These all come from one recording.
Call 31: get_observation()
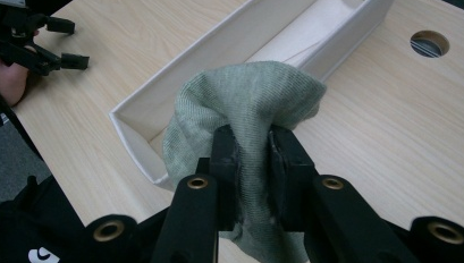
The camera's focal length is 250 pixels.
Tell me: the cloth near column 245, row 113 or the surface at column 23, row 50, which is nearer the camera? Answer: The cloth near column 245, row 113
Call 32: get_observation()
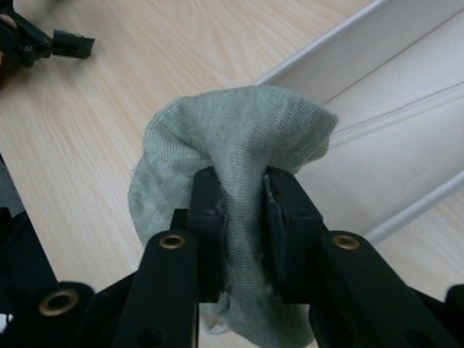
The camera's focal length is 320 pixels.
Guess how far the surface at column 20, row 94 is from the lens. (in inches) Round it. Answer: 13 inches
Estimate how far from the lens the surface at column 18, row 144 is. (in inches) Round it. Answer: 12 inches
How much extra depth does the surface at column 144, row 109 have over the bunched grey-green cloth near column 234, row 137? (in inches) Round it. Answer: 8 inches
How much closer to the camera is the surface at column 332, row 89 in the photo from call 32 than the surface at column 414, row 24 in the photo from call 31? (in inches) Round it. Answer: 4 inches
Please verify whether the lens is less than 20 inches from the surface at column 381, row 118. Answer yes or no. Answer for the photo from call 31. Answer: Yes
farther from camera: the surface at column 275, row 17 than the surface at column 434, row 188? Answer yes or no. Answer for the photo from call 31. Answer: Yes
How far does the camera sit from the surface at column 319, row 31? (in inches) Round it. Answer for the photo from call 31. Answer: 15 inches
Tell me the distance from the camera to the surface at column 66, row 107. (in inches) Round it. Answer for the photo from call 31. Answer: 15 inches
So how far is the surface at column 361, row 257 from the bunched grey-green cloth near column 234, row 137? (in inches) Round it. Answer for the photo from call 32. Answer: 2 inches
